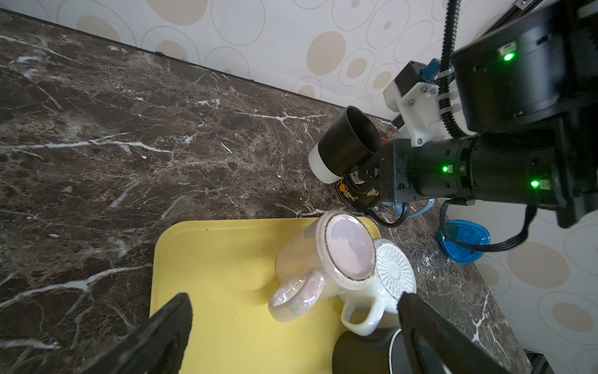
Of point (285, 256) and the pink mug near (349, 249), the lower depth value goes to the pink mug near (349, 249).
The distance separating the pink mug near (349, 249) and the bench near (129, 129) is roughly 33.8 centimeters.
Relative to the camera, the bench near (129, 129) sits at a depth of 30.0 centimeters.
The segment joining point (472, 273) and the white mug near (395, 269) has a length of 42.2 centimeters.
